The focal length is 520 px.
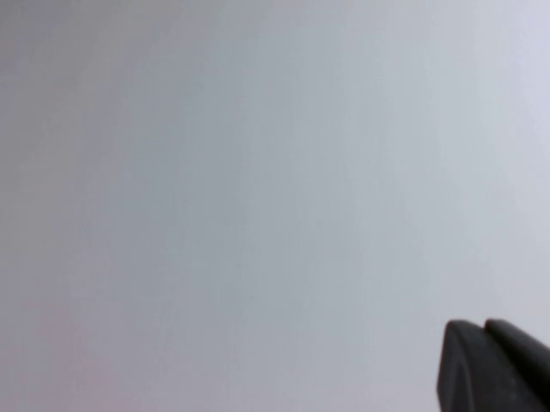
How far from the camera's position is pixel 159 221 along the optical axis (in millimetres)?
388

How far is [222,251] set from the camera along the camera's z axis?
15.14 inches

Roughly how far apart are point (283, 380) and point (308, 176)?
15.1cm

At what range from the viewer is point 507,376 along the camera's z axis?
8.9cm

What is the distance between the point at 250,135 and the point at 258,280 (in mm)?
113

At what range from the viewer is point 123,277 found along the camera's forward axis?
14.94 inches

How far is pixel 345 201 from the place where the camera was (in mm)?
394

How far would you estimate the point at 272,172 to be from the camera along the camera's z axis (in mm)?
398

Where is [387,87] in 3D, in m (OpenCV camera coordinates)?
(0.095, -0.100, 0.415)

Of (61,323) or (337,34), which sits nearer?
(61,323)

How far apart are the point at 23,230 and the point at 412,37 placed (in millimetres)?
337

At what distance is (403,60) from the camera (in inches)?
16.51

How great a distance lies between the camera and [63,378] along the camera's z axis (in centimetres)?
36.4

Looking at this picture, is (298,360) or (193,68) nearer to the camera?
(298,360)

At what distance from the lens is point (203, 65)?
415mm

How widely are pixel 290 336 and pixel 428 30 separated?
0.27 meters

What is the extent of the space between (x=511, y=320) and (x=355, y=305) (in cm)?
11.2

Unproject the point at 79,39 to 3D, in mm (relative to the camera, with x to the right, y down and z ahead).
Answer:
(-150, -138, 417)

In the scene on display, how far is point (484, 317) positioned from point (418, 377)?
65 millimetres

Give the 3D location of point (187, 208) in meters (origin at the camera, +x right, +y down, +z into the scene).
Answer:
(-0.061, -0.003, 0.391)

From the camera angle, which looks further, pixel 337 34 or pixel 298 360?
pixel 337 34
